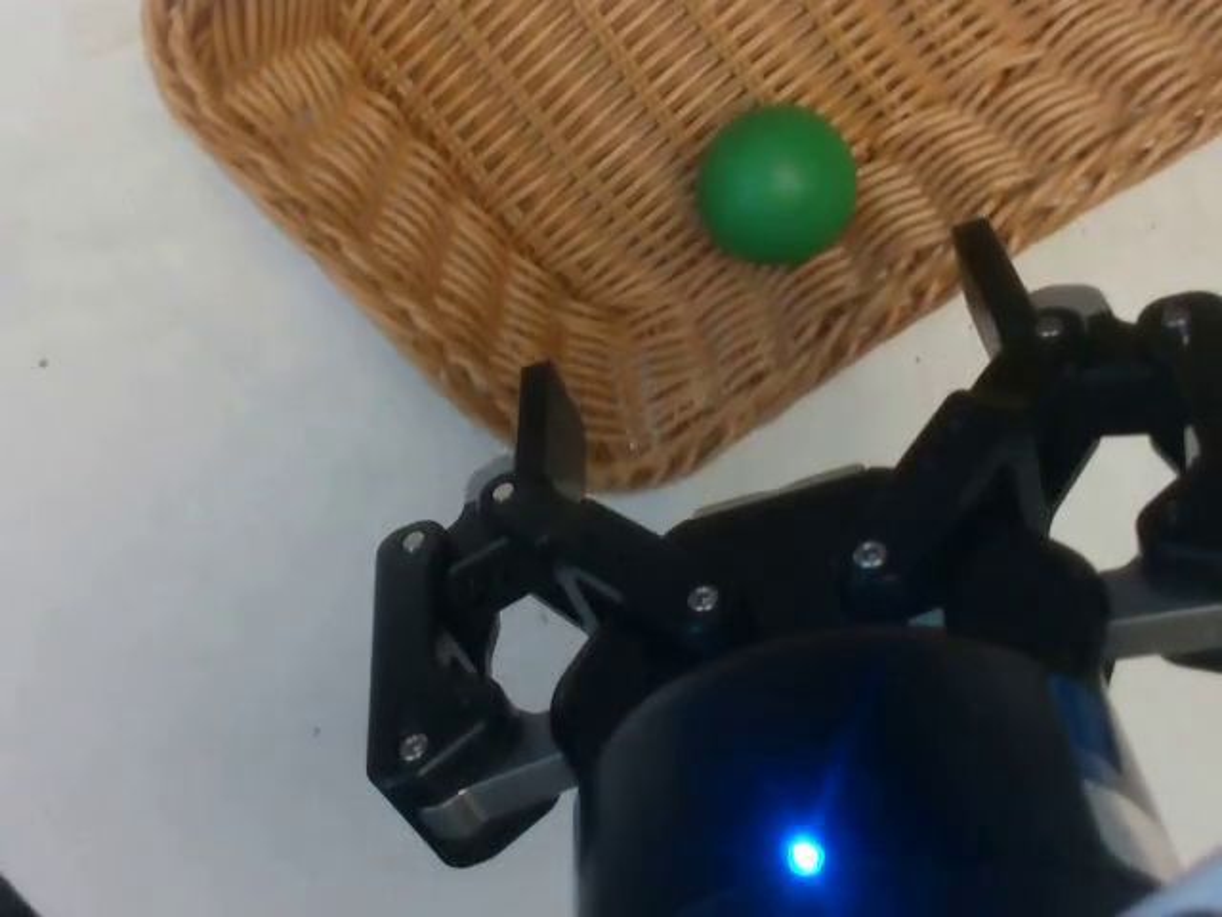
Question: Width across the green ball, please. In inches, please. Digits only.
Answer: 1.7

